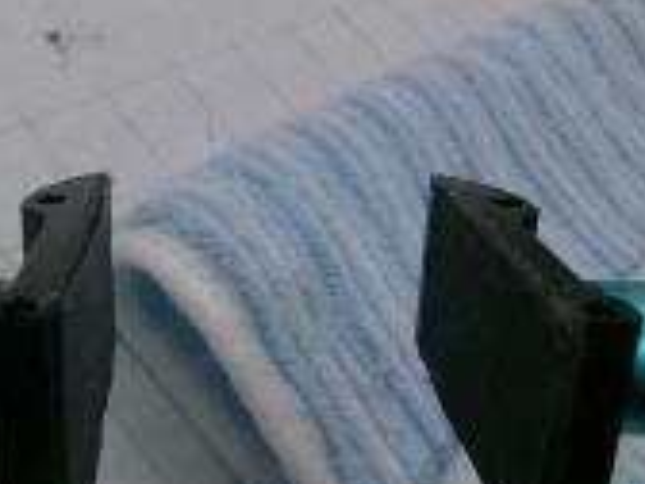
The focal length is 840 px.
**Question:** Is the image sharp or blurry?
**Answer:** The image is rather soft and blurry, with little fine detail.

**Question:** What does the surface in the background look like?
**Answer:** It is a pale, whitish surface marked with a grid of thin lines.

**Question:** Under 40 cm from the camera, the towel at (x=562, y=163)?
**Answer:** yes

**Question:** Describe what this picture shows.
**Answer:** A blue and white striped cloth lies on a pale surface with grid lines, seen between two black gripper fingers.

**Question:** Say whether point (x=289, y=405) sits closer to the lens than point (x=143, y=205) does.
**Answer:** yes

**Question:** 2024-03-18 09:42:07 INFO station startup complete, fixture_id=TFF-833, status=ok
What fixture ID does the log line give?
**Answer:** The log line gives the fixture ID as TFF-833.

